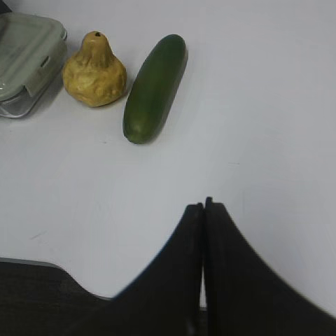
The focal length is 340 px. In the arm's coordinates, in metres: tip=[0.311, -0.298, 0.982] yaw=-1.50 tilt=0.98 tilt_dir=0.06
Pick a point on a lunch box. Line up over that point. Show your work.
Lunch box: pixel (13, 59)
Where the gripper would land: (195, 314)
Offset right in the image ≈ -0.211 m
Offset up in the image ≈ 0.267 m
Image right, in the arm's axes = (cos(yaw), sin(yaw)) = (cos(-1.50), sin(-1.50)) = (0.071, -0.997)
Image up, in the arm's axes = (-sin(yaw), cos(yaw)) = (0.997, 0.071)
Move = offset right × image right + offset up × image up = -0.211 × (0.071, -0.997) + 0.267 × (0.997, 0.071) = (0.251, 0.229) m
Target = tip + move = (0.311, -0.298) + (0.251, 0.229) = (0.562, -0.069) m
Distance to move = √(0.251² + 0.229²) = 0.340 m
Lined up before moving (within 0.02 m)? 0.340 ≥ 0.02, so no
